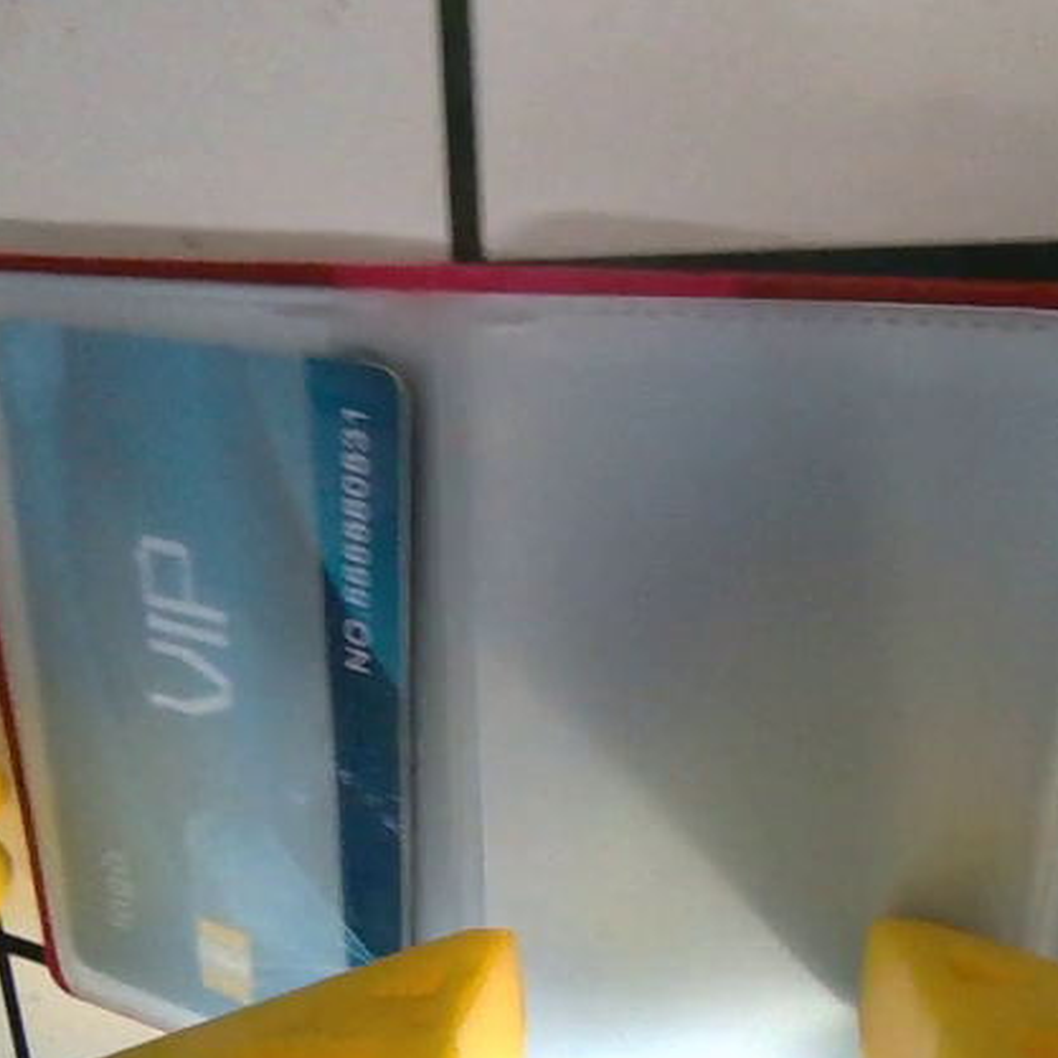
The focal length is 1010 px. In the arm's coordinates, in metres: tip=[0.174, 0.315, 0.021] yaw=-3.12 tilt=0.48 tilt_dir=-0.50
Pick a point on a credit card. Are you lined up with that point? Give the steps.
Credit card: pixel (209, 498)
Spot straight below the gripper: (708, 959)
Error right in the image ≈ -0.053 m
Error up in the image ≈ 0.044 m
Image right, in the arm's axes = (cos(yaw), sin(yaw)) = (cos(-3.12), sin(-3.12)) = (-1.000, -0.022)
Image up, in the arm's axes = (-sin(yaw), cos(yaw)) = (0.022, -1.000)
Move = error right * image right + error up * image up = -0.053 * (-1.000, -0.022) + 0.044 * (0.022, -1.000) = (0.054, -0.043) m
New position = tip + move = (0.174, 0.315) + (0.054, -0.043) = (0.228, 0.272) m
Length of the move = sqrt(0.054^2 + (-0.043)^2) = 0.069 m
Lined up (within 0.02 m)? 0.069 >= 0.02, so no
